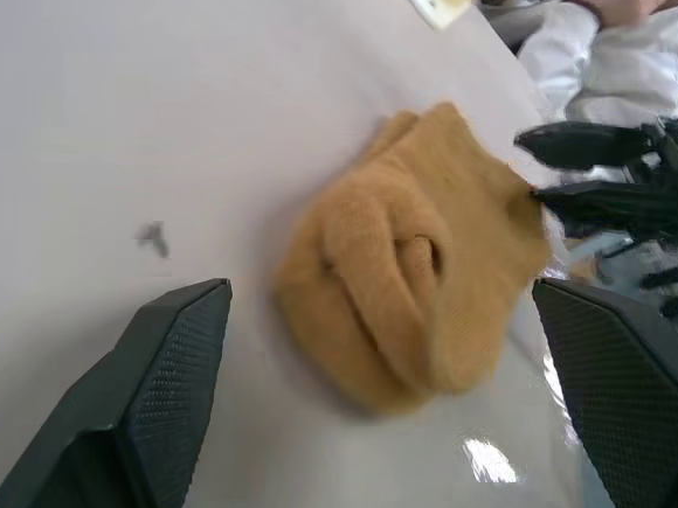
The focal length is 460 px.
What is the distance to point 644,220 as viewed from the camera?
211mm

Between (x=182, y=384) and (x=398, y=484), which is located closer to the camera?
(x=182, y=384)

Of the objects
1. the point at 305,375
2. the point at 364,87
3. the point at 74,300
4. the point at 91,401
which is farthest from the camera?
the point at 364,87

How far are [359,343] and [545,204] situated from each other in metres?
0.157

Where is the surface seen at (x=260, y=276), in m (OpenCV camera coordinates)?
(-0.020, 0.006, 0.117)

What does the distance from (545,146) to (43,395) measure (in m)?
0.245

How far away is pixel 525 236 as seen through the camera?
0.710ft

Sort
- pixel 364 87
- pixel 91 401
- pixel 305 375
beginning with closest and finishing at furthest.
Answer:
pixel 91 401, pixel 305 375, pixel 364 87

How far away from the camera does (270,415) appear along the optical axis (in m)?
0.100

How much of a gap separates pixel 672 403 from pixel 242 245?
3.65 inches

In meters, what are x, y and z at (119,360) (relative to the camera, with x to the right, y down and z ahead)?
(-0.032, 0.015, 0.066)

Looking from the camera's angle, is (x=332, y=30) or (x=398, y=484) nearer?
(x=398, y=484)

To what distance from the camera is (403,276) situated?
0.398ft

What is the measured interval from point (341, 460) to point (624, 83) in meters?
0.929

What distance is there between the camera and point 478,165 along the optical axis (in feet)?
0.706

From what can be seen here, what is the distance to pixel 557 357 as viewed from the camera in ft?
0.303

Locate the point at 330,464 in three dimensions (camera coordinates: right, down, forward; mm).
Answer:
(-2, 48, 105)

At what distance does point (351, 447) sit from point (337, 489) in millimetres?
10

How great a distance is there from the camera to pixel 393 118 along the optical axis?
208 millimetres

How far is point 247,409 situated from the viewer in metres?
0.097

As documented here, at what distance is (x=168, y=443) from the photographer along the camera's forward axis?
0.067 m

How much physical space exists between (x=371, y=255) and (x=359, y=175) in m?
0.036

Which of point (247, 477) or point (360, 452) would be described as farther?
point (360, 452)
